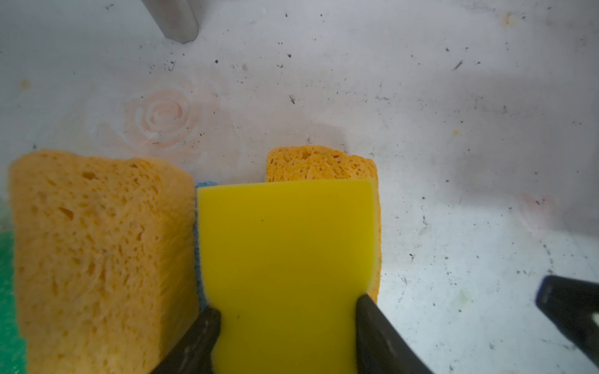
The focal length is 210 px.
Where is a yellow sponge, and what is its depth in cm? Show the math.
Location: (285, 242)
Opposite edges: (202, 279), (372, 276)
Apparent span = sqrt((372 - 202)^2 + (279 - 276)^2) = 170 px
Physical span ≈ 6.5 cm
Depth = focal length * physical span / apparent span = 210 * 6.5 / 170 = 8.0 cm
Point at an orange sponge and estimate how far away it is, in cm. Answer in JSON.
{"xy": [103, 258], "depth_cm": 7.9}
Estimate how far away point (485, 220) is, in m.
0.16
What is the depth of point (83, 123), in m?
0.14
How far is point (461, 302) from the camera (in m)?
0.15
